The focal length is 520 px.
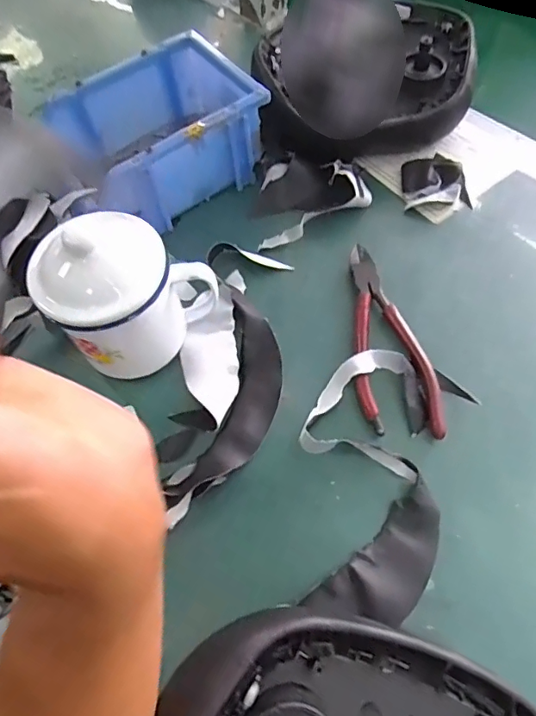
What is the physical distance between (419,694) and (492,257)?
308 mm

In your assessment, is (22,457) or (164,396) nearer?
(22,457)

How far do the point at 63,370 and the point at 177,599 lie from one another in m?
0.191

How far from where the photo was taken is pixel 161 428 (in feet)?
1.158

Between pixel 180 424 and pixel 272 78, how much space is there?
0.303m

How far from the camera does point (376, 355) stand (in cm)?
35.9

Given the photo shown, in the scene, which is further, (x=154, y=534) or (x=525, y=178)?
(x=525, y=178)

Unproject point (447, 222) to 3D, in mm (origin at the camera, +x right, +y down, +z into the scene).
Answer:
(149, -112, 430)

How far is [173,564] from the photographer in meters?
0.309

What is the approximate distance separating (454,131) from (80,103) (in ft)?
1.094

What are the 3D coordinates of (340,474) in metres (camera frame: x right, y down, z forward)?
(0.047, 0.075, 0.333)

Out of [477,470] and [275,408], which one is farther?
[275,408]

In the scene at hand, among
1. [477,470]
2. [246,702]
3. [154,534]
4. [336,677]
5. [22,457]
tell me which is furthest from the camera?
[477,470]

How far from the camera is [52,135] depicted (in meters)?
0.442

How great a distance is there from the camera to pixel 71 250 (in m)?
0.293

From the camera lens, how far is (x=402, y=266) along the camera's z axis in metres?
0.403

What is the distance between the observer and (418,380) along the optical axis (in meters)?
0.351

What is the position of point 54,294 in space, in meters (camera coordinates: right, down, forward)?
(-0.131, -0.039, 0.315)

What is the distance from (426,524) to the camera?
30.9 cm

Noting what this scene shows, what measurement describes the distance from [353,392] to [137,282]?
6.30 inches

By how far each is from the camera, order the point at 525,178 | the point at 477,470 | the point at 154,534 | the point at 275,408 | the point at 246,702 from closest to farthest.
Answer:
1. the point at 154,534
2. the point at 246,702
3. the point at 477,470
4. the point at 275,408
5. the point at 525,178

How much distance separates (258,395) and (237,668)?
0.186m

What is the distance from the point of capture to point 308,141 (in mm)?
430
